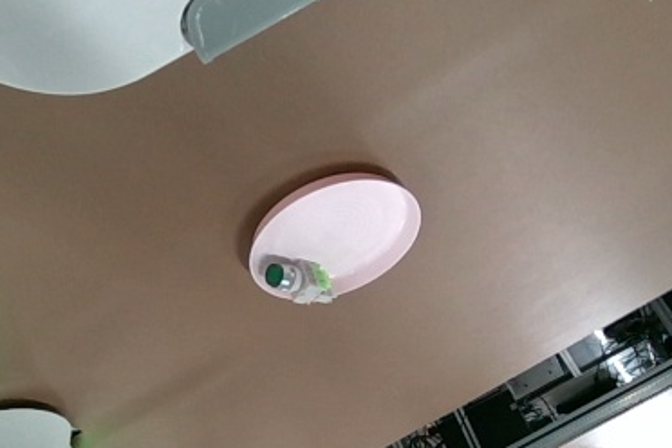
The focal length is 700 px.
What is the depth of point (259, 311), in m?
0.786
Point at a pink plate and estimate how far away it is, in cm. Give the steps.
Pixel: (353, 223)
Endpoints: (254, 276), (412, 196)
Size in the image = sqrt((412 - 254)**2 + (276 - 196)**2) = 177 px
Real size ~ 17.7 cm
Distance = focal length * real size / size in the image = 700 * 17.7 / 177 = 70.0 cm
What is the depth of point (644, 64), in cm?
69.0
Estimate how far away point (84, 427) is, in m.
0.843
